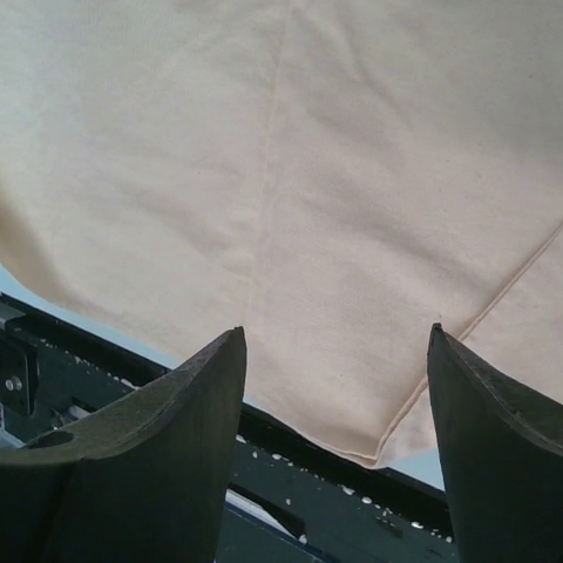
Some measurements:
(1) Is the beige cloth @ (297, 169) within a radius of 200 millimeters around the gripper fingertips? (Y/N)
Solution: Y
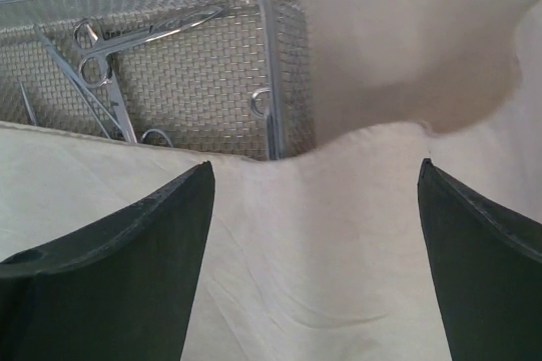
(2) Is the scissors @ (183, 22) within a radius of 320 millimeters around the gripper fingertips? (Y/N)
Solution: Y
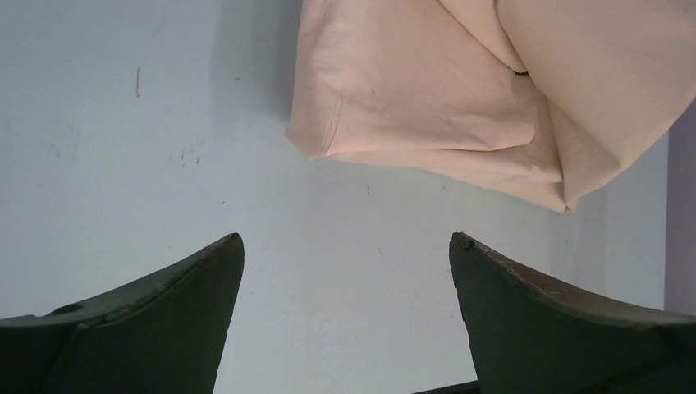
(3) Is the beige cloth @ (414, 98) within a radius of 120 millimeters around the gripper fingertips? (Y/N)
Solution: N
